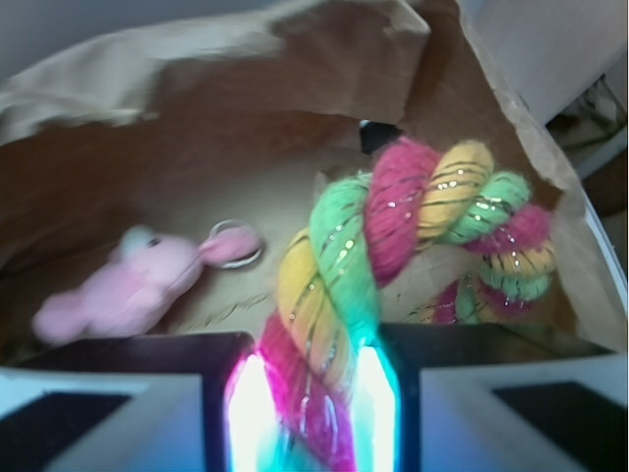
Point (60, 271) is at a depth of 194 mm.
The distance between the lens and point (97, 278) is 153 mm.
By my estimate, point (330, 129) is 212 mm from the camera.
Relative to the camera, point (242, 213) sits at a depth of 210 mm.
Point (363, 157) is at a depth of 220 mm.
The camera is separated from point (266, 249) by 203 mm.
The distance between the camera and point (342, 168) comes out to 218 mm.
